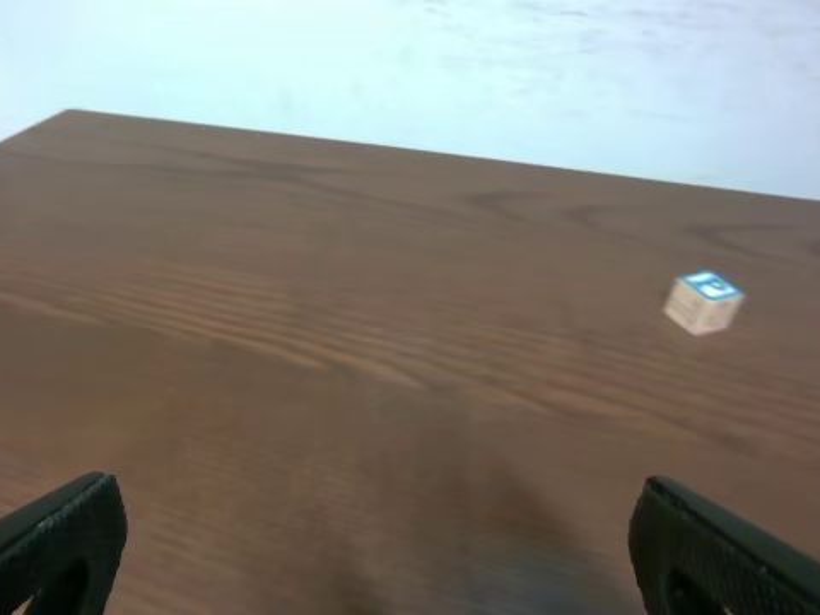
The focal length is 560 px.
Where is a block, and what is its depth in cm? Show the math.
Position in the image: (704, 298)
Edges: (673, 288), (731, 317)
Size in the image = sqrt((731 - 673)**2 + (317 - 288)**2) = 65 px
Actual size ~ 4.1 cm
Depth = focal length * actual size / size in the image = 560 * 4.1 / 65 = 35.3 cm
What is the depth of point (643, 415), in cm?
31.7
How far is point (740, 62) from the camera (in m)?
0.515
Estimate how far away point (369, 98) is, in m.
0.626
